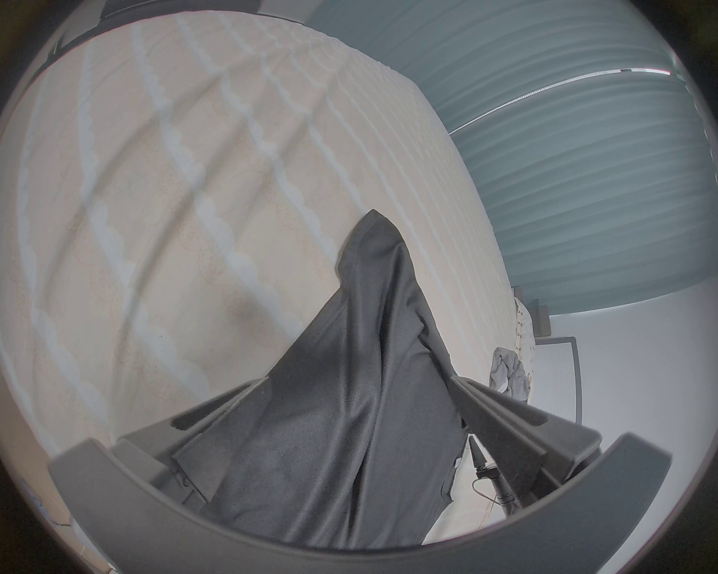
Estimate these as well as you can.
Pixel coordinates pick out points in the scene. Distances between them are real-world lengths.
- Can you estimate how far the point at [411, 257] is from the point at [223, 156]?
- Approx. 24.8 cm.
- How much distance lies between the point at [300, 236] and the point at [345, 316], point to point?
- Approx. 8.0 cm.
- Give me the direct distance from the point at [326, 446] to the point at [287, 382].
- Approx. 7.2 cm.
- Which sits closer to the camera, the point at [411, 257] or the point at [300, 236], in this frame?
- The point at [300, 236].
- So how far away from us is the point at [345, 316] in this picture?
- Approx. 17.1 cm.
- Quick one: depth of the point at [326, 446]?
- Approx. 13.6 cm.
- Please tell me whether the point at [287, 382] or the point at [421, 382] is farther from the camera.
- The point at [421, 382].
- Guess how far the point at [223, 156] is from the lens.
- Approx. 11.8 cm.
